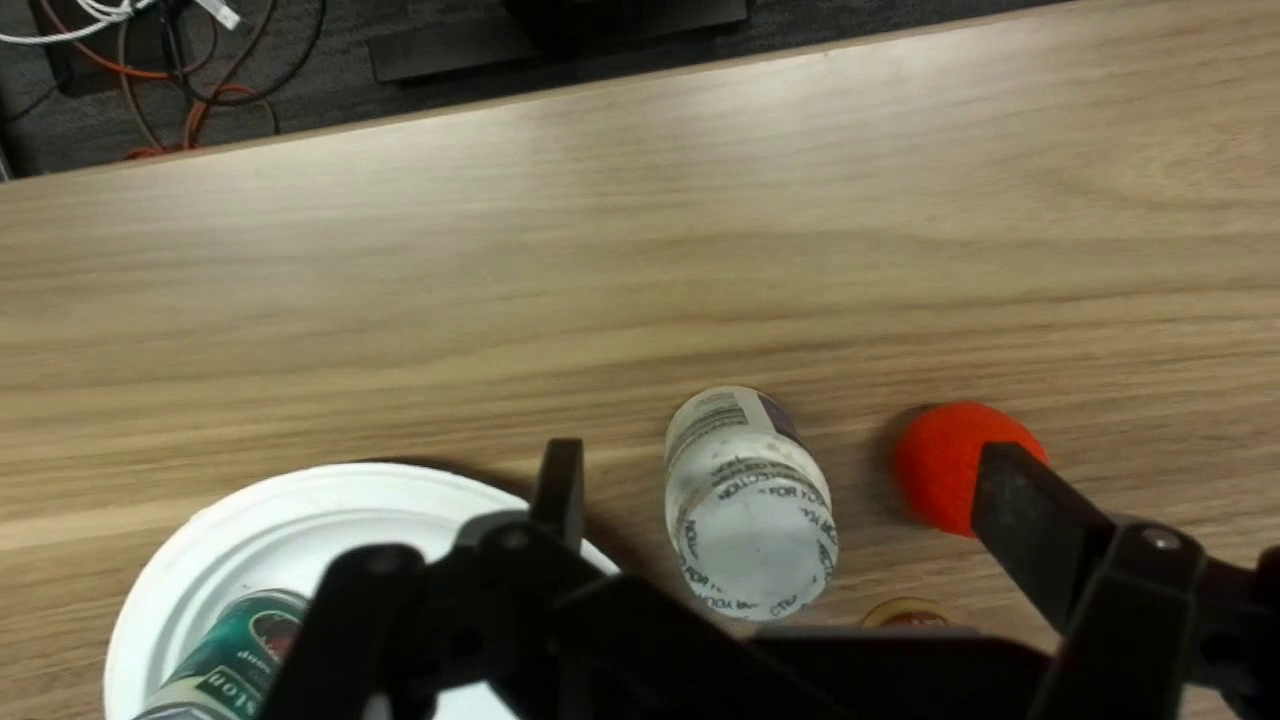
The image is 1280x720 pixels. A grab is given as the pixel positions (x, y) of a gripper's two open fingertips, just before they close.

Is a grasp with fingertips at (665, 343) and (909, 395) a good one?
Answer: No

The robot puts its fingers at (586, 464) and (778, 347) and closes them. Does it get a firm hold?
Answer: No

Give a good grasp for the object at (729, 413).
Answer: [[629, 526], [856, 465]]

